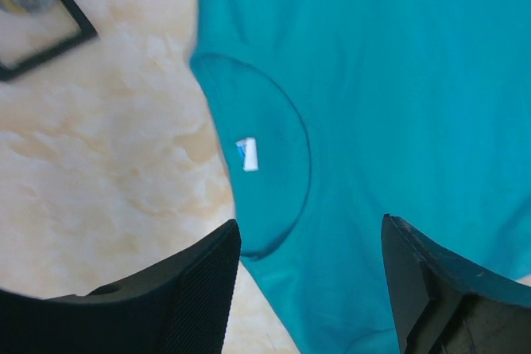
Give me the depth of the white label. Approximately 288 millimeters.
Which way should the end effector shift to line up with the white label, left or right? The white label? left.
